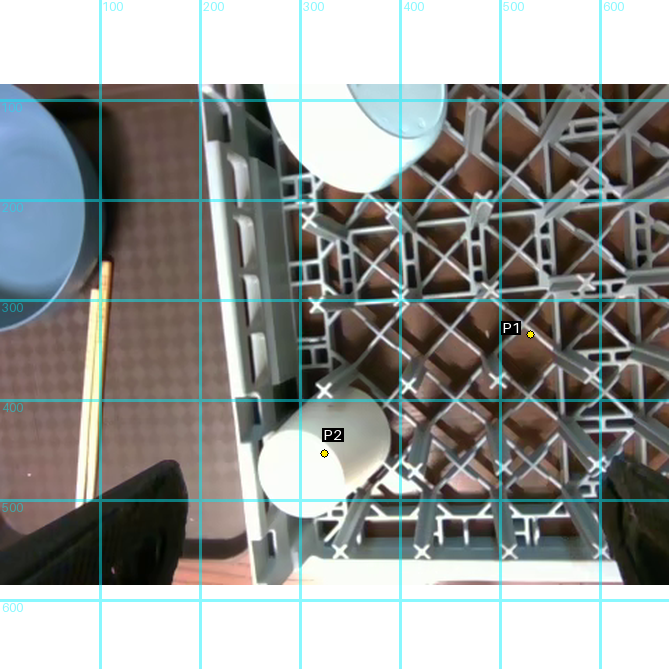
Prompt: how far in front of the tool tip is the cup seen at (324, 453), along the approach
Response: approx. 149 millimeters

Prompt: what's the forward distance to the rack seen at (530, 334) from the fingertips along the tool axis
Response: approx. 241 millimeters

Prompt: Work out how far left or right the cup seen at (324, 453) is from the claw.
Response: 39 millimeters to the left

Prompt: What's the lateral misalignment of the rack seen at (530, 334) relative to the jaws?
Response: 108 millimeters to the right

